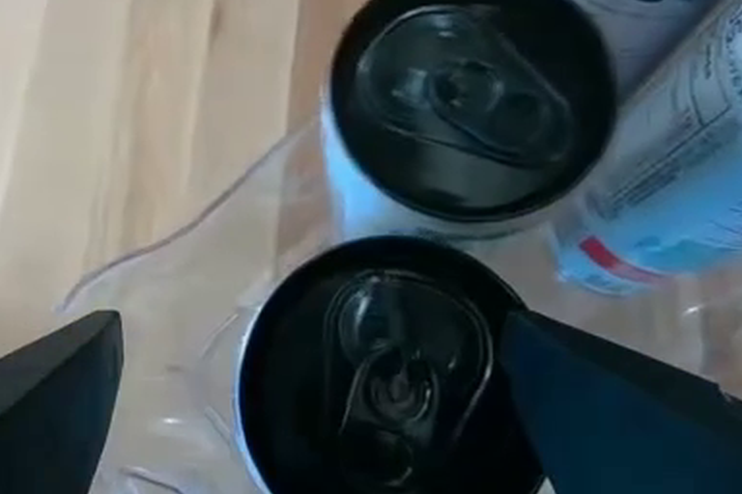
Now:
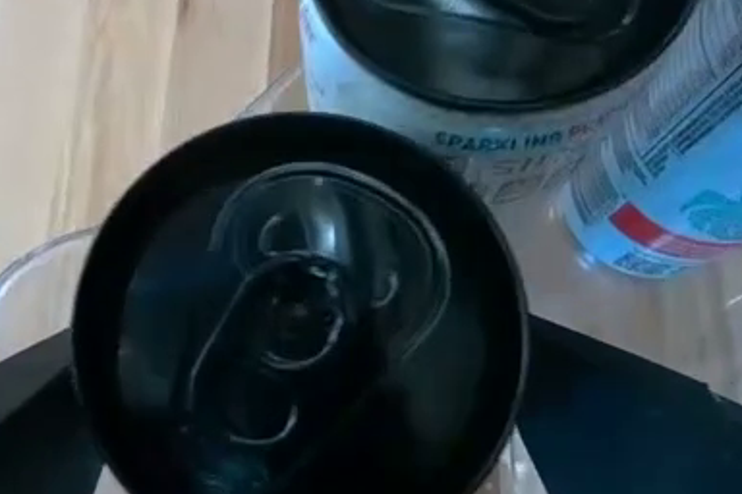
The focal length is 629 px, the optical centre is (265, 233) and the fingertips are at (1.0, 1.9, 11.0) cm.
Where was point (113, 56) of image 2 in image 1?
[150, 67]
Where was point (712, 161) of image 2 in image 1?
[653, 216]
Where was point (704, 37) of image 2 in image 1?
[651, 117]
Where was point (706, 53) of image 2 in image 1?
[653, 131]
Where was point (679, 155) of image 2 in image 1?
[630, 207]
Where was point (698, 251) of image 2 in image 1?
[649, 279]
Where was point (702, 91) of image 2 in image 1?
[649, 161]
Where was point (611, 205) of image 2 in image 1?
[580, 235]
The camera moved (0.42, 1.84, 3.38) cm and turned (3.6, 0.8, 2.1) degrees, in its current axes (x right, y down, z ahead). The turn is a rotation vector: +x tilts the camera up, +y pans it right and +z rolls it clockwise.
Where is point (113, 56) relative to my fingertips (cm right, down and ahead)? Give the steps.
Match in image 1: (150, 67)
Lens distortion: small
Without the rotation = (150, 67) rotated by (-3.6, -0.8, -2.1) degrees = (137, 113)
Disparity in y = 113 - 56 = 57 px
Pixels from centre = 113 - 233 = -120 px
Depth = (focal length * move down - pixels from centre * move ahead) / disparity = (629 * 1.84 - (-120) * 3.38) / 57 = (1157.36 - (-405.6)) / 57 = 1562.96 / 57 = 27.4 cm
Right of the camera = (x - centre x) * depth / focal length = (113 - 265) * 27.4 / 629 = -6.6 cm
Down from the camera = (y - centre y) * depth / focal length = (56 - 233) * 27.4 / 629 = -7.7 cm
Offset = (right, down, depth) - fingertips = (-6.6, -7.7, 27.4) - (1.0, 1.9, 11.0) = (-7.6, -9.6, 16.4) cm
Would the fingertips close on that exact spot? no
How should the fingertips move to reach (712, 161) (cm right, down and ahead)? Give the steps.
Match in image 1: (653, 216)
Lens distortion: small
Without the rotation = (653, 216) rotated by (-3.6, -0.8, -2.1) degrees = (641, 242)
Disparity in y = 242 - 161 = 81 px
Pixels from centre = 242 - 233 = 9 px
Depth = (focal length * move down - pixels from centre * move ahead) / disparity = (629 * 1.84 - 9 * 3.38) / 81 = (1157.36 - 30.42) / 81 = 1126.94 / 81 = 13.9 cm
Right of the camera = (x - centre x) * depth / focal length = (712 - 265) * 13.9 / 629 = 9.9 cm
Down from the camera = (y - centre y) * depth / focal length = (161 - 233) * 13.9 / 629 = -1.6 cm
Offset = (right, down, depth) - fingertips = (9.9, -1.6, 13.9) - (1.0, 1.9, 11.0) = (8.9, -3.5, 2.9) cm
Would the fingertips close on that exact spot? no
